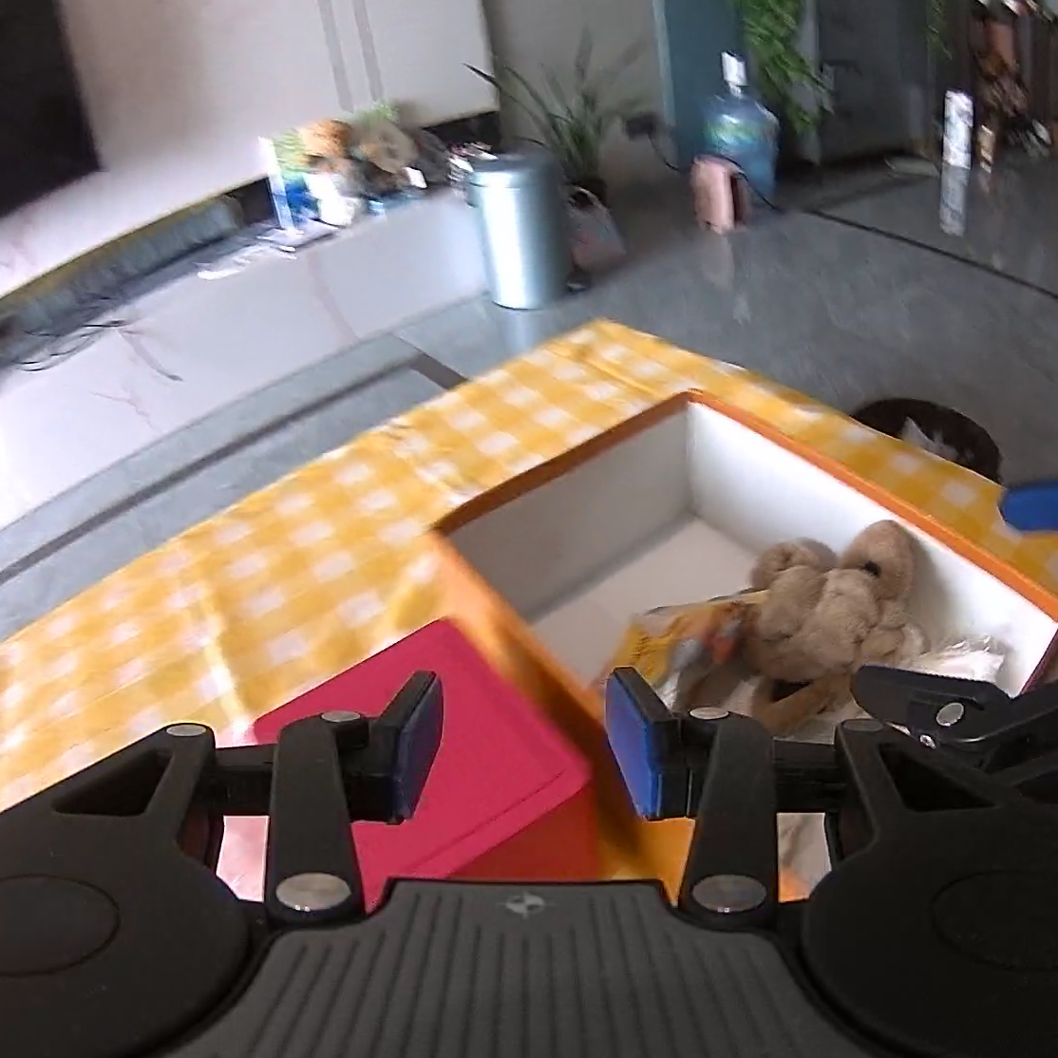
Please check if the grey bin's width goes beyond 10 centimeters.
Yep
Which of the box @ (507, 806) and the grey bin is at the front, depth-wise? Reply in plain English.
The nearer one is the box.
Depth of the cloth @ (317, 571) from the viewer in cm? Reply in plain English.
The depth is 53.0 centimeters.
